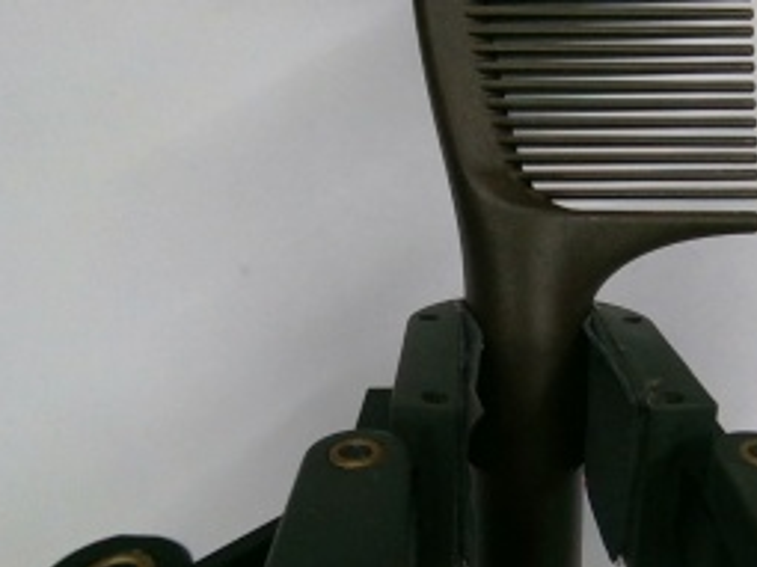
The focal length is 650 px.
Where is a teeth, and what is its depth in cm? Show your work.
Pixel: (621, 129)
Edges: (490, 106), (751, 101)
Apparent span = √((751 - 490)² + (106 - 101)²) = 261 px
Real span ≈ 4.0 cm
Depth = focal length · real span / apparent span = 650 · 4.0 / 261 = 10.0 cm
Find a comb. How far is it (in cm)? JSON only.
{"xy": [592, 93], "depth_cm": 9.8}
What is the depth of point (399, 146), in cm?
19.5
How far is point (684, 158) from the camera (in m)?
0.10
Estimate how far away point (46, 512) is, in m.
0.15
